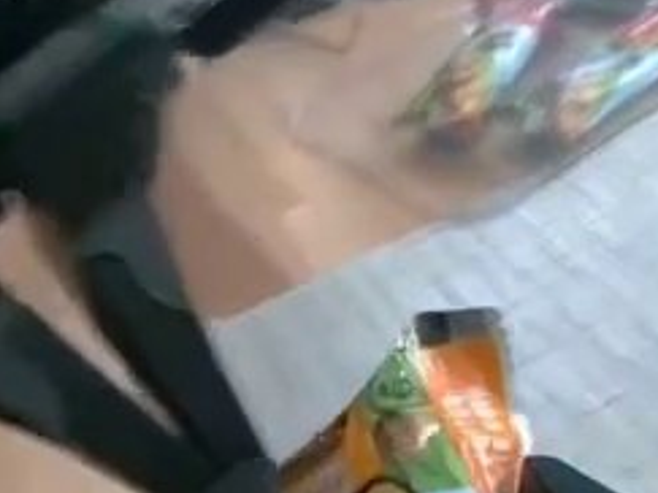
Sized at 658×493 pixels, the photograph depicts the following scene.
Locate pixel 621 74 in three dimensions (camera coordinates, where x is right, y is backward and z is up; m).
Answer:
(0.131, -0.408, 0.076)

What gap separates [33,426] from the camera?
0.418ft

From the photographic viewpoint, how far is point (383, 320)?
1.100 feet

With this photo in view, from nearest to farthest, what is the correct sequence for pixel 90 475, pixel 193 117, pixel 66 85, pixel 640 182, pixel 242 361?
pixel 66 85 → pixel 90 475 → pixel 242 361 → pixel 640 182 → pixel 193 117

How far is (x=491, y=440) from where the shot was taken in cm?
10.1

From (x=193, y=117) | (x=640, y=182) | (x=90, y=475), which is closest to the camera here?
(x=90, y=475)

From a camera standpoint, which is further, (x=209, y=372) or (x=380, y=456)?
(x=209, y=372)

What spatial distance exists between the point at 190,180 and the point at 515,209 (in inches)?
6.40

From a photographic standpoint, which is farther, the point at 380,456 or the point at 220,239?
the point at 220,239

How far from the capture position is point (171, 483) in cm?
13.2

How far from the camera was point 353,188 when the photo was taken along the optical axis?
0.408m

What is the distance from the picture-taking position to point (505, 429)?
0.334ft

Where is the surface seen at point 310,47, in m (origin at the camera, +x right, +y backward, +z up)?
(-0.011, -0.524, 0.114)

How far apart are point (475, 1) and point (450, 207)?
0.628 ft

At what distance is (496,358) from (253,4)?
107 mm

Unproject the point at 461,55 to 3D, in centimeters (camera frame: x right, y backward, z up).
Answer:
(6.4, -44.3, 9.2)

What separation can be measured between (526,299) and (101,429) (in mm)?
227

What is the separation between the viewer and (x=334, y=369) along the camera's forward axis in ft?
1.055

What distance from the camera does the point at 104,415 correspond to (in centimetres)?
13.0

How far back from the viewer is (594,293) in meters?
0.325

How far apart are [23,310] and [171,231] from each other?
284 millimetres

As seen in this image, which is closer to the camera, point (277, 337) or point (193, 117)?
point (277, 337)

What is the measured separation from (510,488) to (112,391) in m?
0.064
